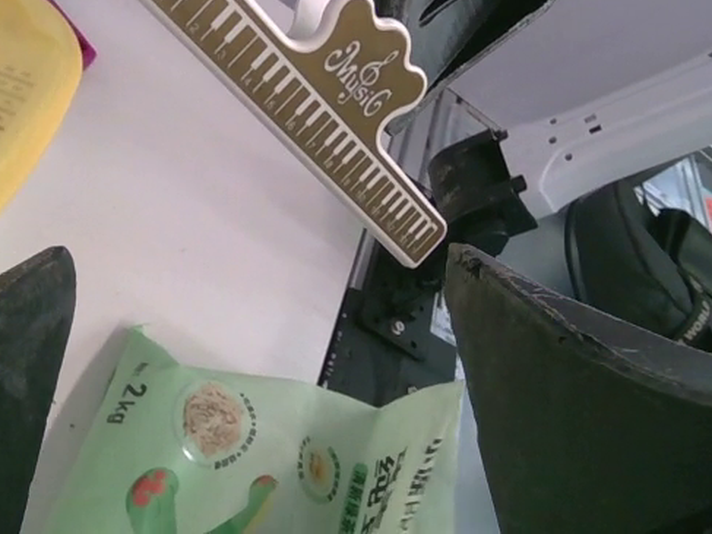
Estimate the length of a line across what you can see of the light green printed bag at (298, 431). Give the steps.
True span ≈ 19.6 cm
Opposite edges: (89, 431), (456, 431)
Apparent span = 456 - 89 = 367 px
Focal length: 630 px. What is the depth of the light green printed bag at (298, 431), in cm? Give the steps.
Distance from the camera = focal length × true span / apparent span = 630 × 19.6 / 367 = 33.6 cm
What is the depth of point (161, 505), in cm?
31.4
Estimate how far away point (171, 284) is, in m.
0.46
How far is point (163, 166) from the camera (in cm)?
51.9
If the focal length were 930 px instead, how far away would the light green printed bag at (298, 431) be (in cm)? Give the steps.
Distance from the camera = focal length × true span / apparent span = 930 × 19.6 / 367 = 49.7 cm
